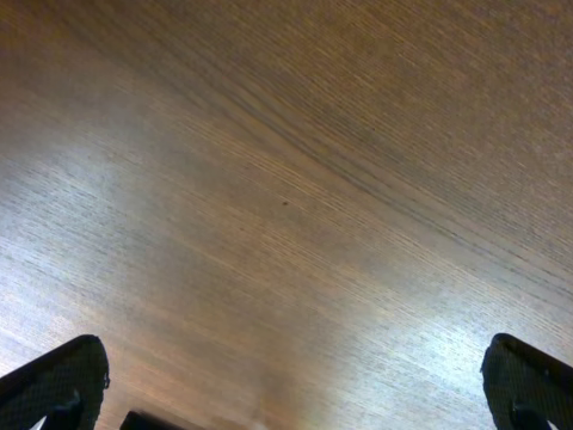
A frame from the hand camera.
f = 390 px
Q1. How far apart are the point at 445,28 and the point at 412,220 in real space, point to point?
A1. 12.0 centimetres

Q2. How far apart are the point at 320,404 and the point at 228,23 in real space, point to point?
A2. 32.1 centimetres

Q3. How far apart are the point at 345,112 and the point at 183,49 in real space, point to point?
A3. 10.7 centimetres

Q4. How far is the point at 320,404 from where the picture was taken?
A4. 35.5 centimetres

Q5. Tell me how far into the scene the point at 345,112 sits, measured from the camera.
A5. 24.0 centimetres

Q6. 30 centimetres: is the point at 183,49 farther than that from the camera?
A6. no

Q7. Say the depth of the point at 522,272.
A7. 26.9 centimetres

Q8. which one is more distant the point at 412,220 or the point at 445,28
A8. the point at 412,220

